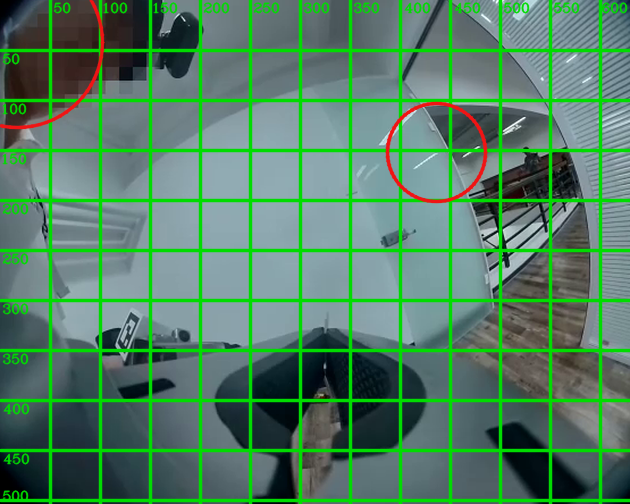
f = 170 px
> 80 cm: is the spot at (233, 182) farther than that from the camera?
Yes.
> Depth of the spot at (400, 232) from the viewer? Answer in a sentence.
It's 102.0 cm away.
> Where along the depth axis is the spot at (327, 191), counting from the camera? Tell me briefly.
Roughly 115.5 cm.
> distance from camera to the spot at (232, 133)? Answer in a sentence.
It's roughly 118.9 cm from the lens.
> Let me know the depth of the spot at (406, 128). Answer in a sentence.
The spot at (406, 128) sits about 104.7 cm away.
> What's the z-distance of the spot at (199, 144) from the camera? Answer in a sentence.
The depth is 119.9 cm.
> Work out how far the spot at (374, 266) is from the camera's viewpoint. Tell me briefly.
Maybe 112.5 cm.
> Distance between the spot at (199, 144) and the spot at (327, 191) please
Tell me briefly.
Close to 123.2 cm.
